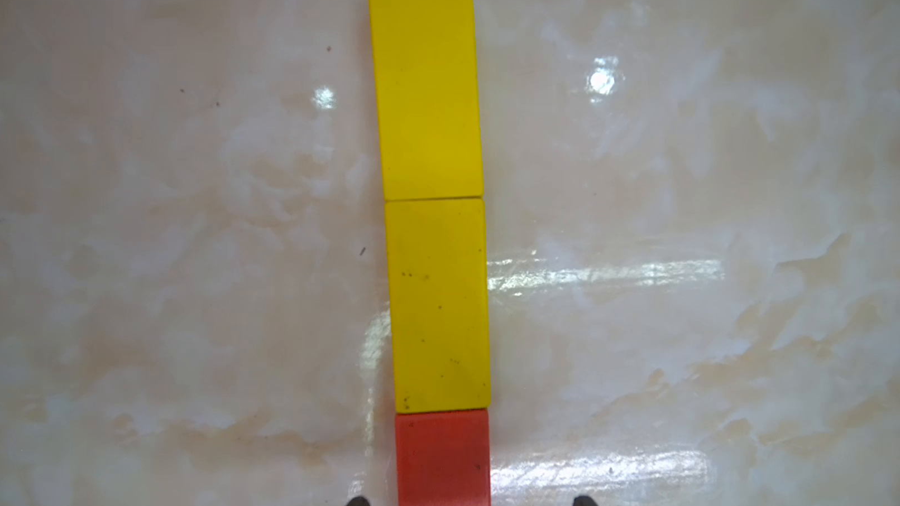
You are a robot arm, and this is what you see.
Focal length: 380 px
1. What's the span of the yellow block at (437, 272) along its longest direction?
about 0.060 m
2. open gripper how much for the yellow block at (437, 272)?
about 0.029 m
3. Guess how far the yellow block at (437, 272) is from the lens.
about 0.113 m
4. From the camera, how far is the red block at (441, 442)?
about 0.117 m
